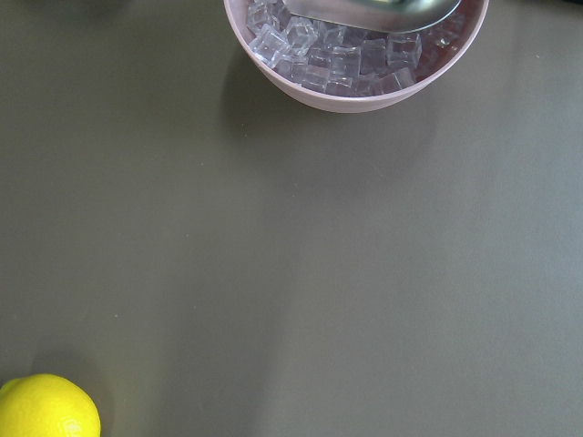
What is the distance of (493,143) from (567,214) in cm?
8.9

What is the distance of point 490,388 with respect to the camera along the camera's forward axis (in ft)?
1.151

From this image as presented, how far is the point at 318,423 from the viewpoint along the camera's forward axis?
35.4 centimetres

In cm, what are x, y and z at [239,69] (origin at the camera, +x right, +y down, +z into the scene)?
(-5.2, -14.2, 40.6)

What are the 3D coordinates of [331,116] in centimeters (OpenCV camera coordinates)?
(3.6, -9.5, 39.4)

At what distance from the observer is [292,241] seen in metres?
0.378

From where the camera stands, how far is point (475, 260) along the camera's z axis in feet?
1.205

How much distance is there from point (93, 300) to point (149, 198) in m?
0.105

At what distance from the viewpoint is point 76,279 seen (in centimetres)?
38.3

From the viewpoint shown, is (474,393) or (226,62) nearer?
(474,393)

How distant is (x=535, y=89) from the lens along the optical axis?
388 mm

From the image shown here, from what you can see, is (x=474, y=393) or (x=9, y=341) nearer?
(x=474, y=393)

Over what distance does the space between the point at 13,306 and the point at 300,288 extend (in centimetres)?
26.2

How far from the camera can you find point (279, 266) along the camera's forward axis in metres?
0.376

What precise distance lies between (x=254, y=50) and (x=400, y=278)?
0.227 m

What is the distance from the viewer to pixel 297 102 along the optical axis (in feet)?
1.306

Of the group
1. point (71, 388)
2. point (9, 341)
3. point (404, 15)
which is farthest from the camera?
point (9, 341)

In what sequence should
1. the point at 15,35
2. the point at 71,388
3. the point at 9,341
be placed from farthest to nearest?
the point at 15,35 → the point at 9,341 → the point at 71,388

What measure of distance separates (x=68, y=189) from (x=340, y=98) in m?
0.269

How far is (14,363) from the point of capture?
0.374 m

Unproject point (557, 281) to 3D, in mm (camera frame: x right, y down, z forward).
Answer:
(227, 56, 361)

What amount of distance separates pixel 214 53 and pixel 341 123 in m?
0.142
